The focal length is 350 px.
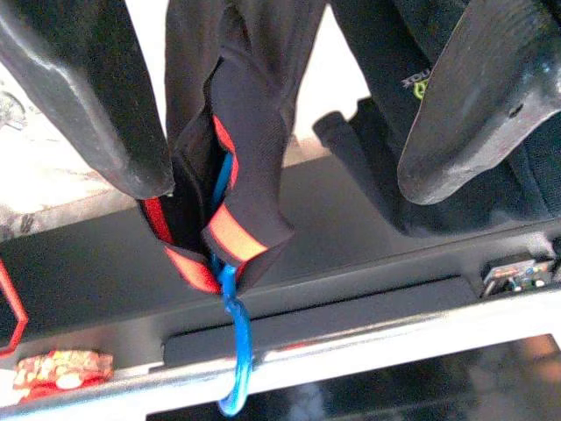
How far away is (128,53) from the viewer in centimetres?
6.9

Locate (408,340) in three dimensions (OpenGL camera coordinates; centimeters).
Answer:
(5.5, -5.4, -14.7)

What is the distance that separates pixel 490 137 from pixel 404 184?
3.6cm

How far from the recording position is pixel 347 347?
151 mm

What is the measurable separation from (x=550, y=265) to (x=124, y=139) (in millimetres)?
965

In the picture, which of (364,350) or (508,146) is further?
(364,350)

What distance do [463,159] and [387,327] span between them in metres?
0.100

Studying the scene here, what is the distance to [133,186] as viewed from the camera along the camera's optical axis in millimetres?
84

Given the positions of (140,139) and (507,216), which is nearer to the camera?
(140,139)

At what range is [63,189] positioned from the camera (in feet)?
3.727

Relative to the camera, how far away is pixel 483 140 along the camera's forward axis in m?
0.068

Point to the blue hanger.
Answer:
(243, 343)

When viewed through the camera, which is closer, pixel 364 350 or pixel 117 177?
pixel 117 177

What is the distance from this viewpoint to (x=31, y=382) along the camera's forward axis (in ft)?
3.013

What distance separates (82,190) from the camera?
1152 millimetres

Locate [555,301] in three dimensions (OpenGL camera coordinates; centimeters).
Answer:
(11.1, -3.5, -13.8)

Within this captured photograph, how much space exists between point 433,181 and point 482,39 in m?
0.033

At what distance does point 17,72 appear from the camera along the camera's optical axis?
55 mm
